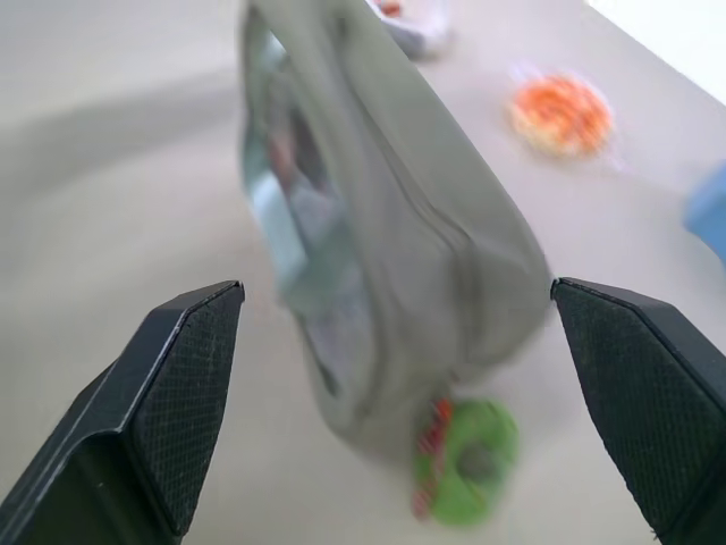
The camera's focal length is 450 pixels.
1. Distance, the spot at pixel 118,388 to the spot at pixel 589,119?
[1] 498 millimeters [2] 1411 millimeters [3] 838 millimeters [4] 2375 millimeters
[1]
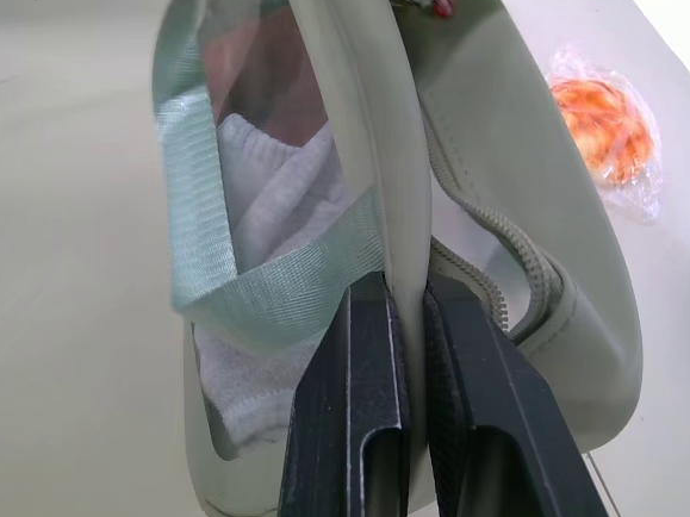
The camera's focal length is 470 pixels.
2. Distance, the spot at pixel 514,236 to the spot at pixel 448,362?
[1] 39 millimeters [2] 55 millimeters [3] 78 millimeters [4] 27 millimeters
[1]
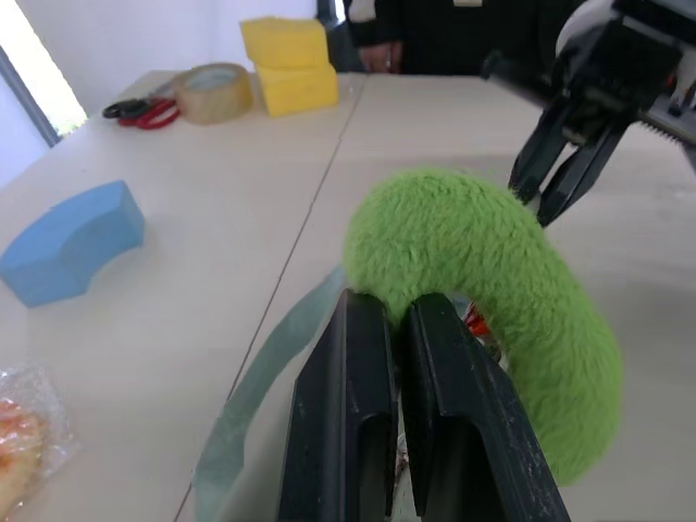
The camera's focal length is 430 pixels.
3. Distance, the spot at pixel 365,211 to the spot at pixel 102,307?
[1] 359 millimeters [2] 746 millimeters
[1]
